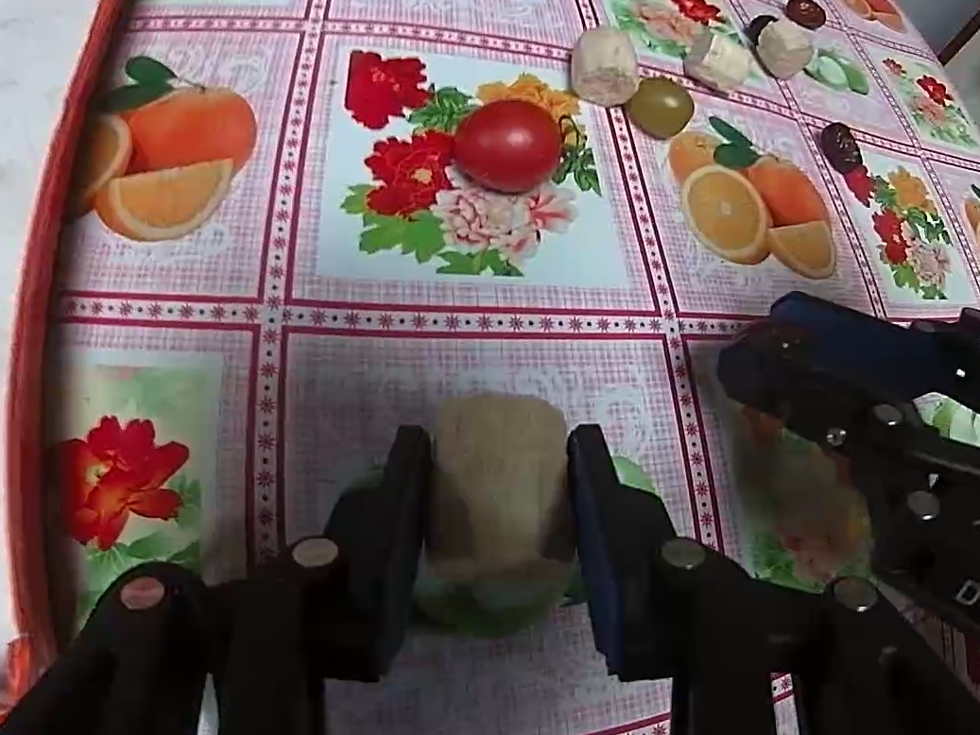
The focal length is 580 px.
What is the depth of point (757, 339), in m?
0.139
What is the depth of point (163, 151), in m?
0.160
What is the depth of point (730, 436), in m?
0.169
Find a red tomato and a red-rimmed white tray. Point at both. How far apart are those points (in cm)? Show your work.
Red tomato: at (506, 142), depth ≈ 16.9 cm
Red-rimmed white tray: at (33, 13), depth ≈ 16.5 cm
Offset in the image plane ≈ 21.2 cm
Depth offset = 16.9 - 16.5 = 0.4 cm
Total distance = √(offset in the image plane² + depth offset²) = √(21.2² + 0.4²) = 21.2 cm
